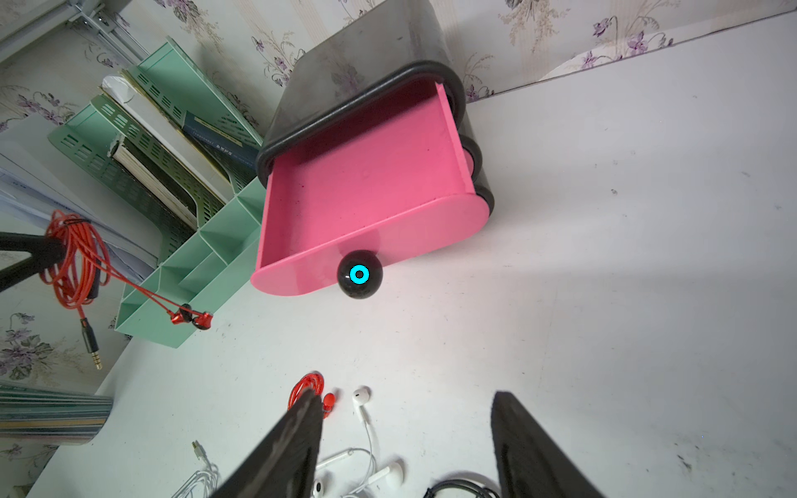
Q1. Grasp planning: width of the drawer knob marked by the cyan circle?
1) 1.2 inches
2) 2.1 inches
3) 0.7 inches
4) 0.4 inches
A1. 1) 1.2 inches

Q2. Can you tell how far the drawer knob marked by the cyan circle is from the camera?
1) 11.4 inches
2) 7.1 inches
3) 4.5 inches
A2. 2) 7.1 inches

